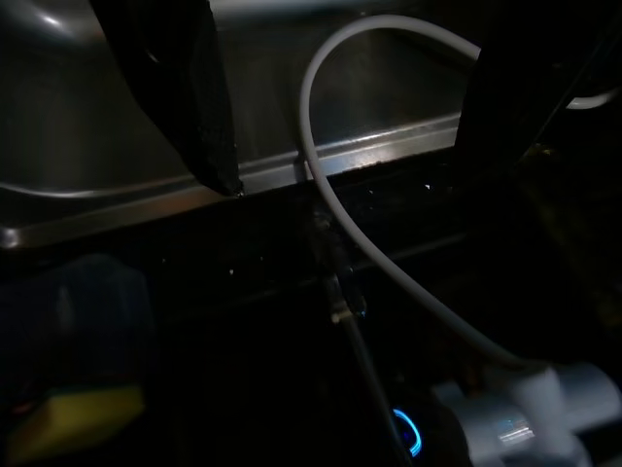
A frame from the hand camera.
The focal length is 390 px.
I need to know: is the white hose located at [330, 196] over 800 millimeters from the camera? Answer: no
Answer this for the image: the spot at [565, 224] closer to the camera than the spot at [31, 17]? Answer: no
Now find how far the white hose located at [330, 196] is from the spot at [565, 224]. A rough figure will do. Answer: In the real scene, the spot at [565, 224] and the white hose located at [330, 196] are separated by 276 millimeters, point to point.
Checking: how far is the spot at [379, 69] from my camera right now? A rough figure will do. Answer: The distance from the camera to the spot at [379, 69] is 382 millimeters.
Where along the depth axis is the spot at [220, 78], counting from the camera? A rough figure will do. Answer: The estimated depth of the spot at [220, 78] from the camera is 78 millimeters.
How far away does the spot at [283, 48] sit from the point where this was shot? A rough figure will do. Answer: Relative to the camera, the spot at [283, 48] sits at a depth of 372 millimeters.
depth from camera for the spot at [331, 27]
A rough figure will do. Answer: The depth of the spot at [331, 27] is 378 millimeters.
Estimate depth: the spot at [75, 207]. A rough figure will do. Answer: The spot at [75, 207] has a depth from the camera of 331 millimeters.
